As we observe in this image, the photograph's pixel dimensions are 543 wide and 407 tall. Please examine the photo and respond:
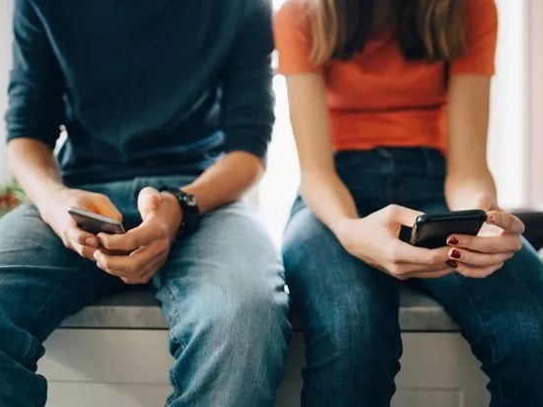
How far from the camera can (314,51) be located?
0.98 m

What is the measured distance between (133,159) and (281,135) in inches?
24.6

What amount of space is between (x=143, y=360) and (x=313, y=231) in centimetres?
30

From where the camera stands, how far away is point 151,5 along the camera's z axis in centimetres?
105

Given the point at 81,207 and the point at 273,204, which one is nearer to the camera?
the point at 81,207

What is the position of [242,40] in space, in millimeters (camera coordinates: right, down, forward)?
(-48, -274, 1091)

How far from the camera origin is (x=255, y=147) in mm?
1066

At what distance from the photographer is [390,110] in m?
1.03

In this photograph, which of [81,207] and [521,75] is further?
[521,75]

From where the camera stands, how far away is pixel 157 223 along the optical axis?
2.75 feet

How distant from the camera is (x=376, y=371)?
745mm

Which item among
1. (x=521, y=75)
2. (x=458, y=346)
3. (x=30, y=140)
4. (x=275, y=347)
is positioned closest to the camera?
(x=275, y=347)

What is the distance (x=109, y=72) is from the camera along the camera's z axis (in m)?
1.05

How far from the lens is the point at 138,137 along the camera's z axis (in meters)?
1.04

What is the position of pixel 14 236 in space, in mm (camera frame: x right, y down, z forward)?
(-353, 46, 892)

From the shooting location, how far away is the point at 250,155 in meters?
1.06

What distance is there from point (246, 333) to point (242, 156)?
0.39m

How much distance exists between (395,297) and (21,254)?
0.49 m

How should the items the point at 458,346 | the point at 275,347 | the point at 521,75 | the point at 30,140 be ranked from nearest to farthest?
the point at 275,347 → the point at 458,346 → the point at 30,140 → the point at 521,75

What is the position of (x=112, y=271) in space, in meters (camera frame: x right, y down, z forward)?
(-0.20, 0.09, 0.83)

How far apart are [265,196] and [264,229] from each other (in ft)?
2.18

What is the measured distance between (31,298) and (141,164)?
1.08ft
